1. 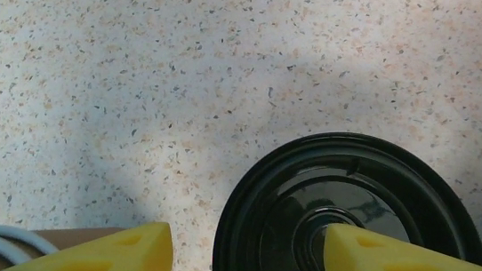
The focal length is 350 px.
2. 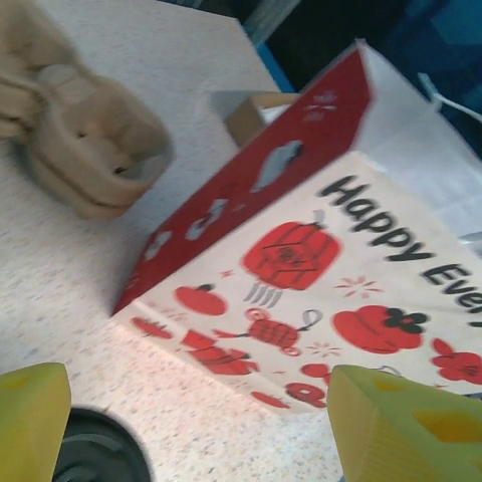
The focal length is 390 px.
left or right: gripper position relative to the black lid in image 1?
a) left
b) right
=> a
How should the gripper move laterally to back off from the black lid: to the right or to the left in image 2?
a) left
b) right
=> b
